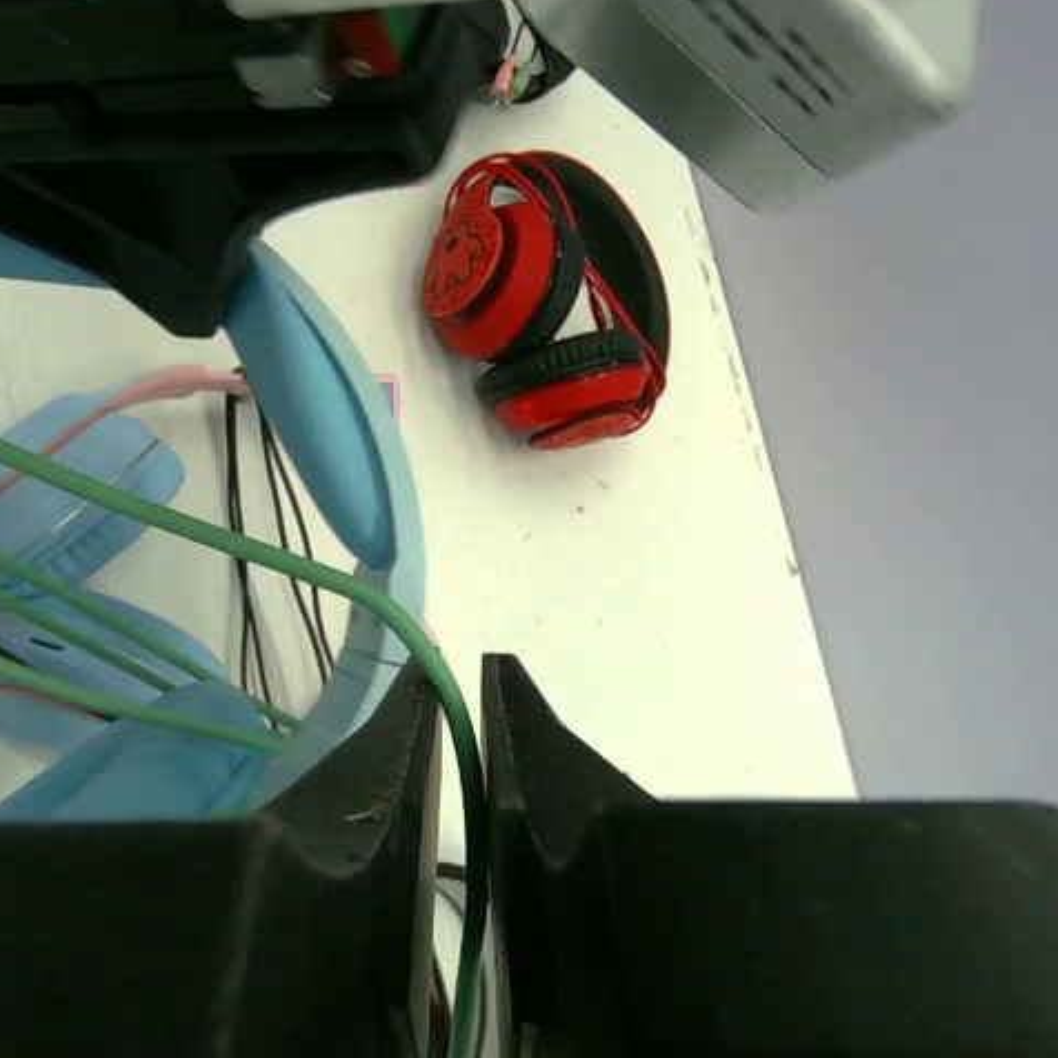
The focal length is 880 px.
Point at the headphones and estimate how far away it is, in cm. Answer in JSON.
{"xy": [536, 230], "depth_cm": 43.5}
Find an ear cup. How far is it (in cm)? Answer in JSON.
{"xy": [38, 523], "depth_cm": 28.6}
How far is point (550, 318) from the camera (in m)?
0.440
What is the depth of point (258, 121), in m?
0.112
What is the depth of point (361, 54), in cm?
10.0
